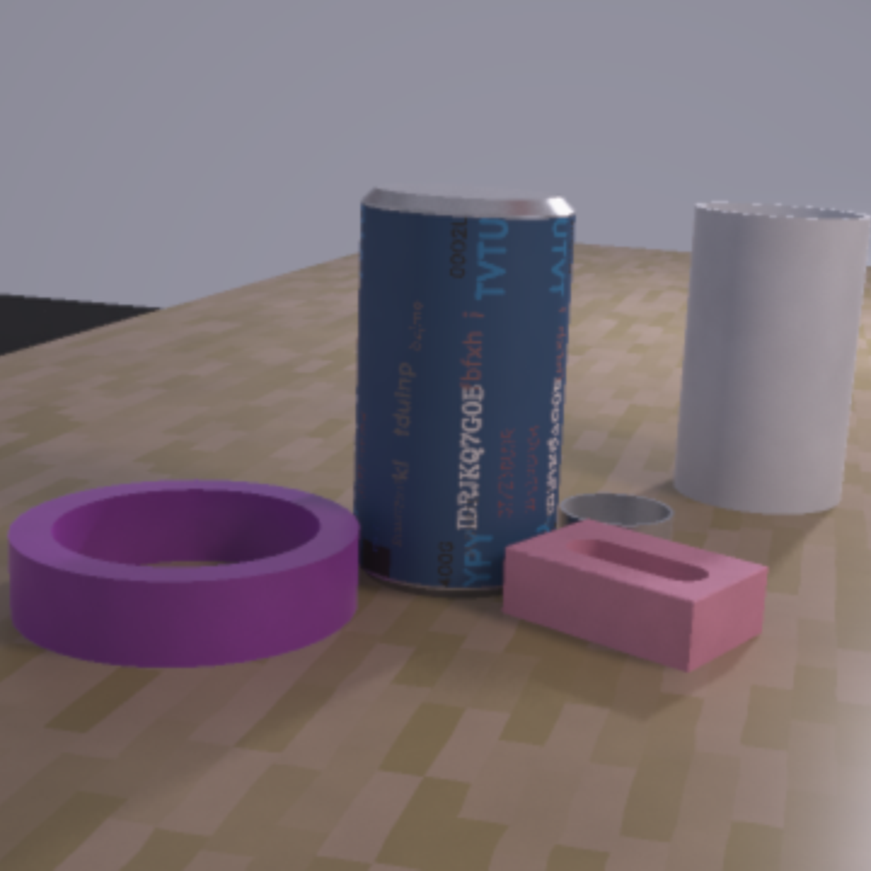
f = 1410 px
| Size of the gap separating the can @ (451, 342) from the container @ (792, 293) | 9.8 cm |
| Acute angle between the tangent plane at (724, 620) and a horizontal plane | 90 deg |
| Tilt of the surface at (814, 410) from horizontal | 90 deg |
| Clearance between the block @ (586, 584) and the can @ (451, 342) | 0.4 cm |
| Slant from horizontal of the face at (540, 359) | 90 deg |
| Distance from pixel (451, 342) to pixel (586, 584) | 8.1 cm |
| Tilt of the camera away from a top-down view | 76 deg |
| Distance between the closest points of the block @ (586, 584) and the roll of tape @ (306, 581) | 4.4 cm |
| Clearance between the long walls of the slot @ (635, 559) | 1.6 cm |
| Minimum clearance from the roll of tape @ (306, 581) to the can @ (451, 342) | 0.5 cm |
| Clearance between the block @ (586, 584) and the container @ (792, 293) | 10.9 cm |
